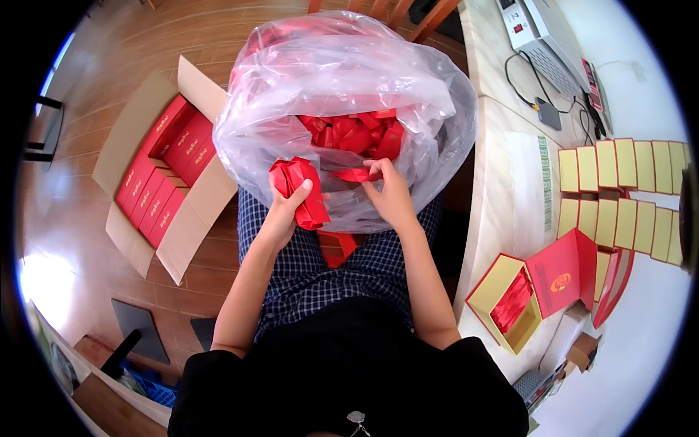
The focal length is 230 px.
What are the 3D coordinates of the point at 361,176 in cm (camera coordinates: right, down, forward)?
(0.9, -7.6, 39.1)

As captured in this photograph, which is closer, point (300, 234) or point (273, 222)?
point (273, 222)

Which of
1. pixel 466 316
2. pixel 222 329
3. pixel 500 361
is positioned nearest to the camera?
pixel 222 329

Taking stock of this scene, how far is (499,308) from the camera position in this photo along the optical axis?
0.31 meters

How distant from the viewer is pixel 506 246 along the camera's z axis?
0.38 metres

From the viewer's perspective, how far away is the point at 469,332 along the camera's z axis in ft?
1.25

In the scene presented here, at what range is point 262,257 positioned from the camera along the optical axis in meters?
0.32

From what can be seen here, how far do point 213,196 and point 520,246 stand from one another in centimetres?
84.7

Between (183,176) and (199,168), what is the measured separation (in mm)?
80

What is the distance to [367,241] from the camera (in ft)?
1.79

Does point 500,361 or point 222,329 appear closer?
point 222,329

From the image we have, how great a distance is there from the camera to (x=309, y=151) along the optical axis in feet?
1.38

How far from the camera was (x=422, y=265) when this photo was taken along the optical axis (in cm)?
35.8

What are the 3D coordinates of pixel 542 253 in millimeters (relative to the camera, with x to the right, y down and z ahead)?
(341, 62, 303)

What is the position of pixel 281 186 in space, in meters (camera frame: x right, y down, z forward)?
(-0.119, -0.053, 0.334)

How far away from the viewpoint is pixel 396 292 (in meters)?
0.45

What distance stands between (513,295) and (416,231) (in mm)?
231

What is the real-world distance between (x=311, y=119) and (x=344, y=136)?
95mm

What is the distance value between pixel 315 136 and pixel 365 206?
21.2 cm

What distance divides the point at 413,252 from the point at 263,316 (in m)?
0.31

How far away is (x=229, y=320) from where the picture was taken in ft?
0.94

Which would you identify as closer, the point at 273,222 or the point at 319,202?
the point at 273,222

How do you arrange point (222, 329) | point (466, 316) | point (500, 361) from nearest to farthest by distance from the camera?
point (222, 329), point (466, 316), point (500, 361)
